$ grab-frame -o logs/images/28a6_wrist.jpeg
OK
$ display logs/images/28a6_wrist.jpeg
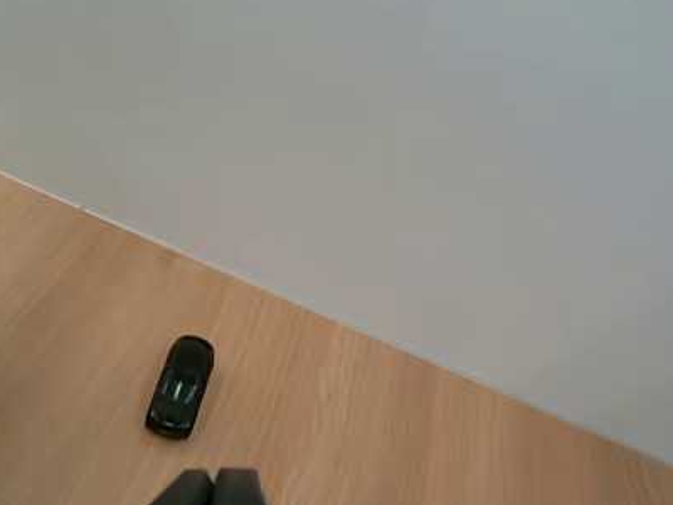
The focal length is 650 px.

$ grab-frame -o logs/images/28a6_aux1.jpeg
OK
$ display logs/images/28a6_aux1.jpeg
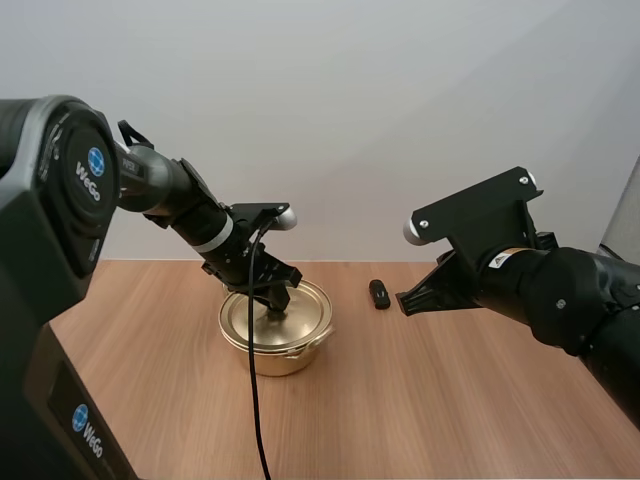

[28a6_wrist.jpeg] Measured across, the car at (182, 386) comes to 2.7 cm.
